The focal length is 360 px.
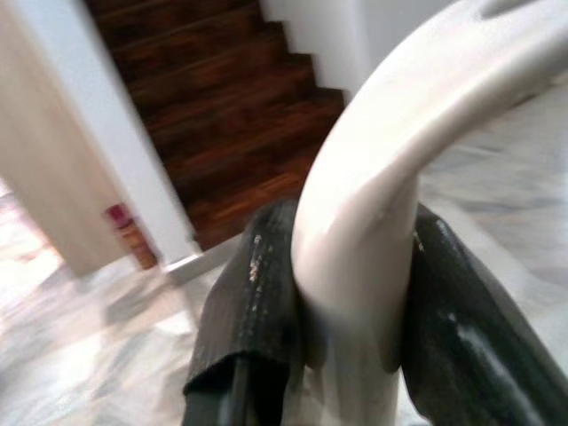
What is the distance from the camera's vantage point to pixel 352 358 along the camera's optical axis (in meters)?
0.07

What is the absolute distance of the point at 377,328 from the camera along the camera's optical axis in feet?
0.21

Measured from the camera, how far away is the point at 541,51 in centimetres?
6.8

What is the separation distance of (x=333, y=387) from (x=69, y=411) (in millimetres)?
1278

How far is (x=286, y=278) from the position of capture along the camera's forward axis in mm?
62

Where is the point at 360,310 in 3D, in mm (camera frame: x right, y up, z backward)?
(13, -17, -60)

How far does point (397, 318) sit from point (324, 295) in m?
0.01

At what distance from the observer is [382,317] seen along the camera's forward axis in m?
0.06

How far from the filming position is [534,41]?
0.07 m

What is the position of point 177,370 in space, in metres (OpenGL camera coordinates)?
(-0.311, -0.476, -1.048)

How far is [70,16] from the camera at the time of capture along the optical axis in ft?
3.11

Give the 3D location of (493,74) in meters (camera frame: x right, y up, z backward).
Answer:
(0.041, 0.026, -0.071)

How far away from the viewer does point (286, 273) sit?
0.06m

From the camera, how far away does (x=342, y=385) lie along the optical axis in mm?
71
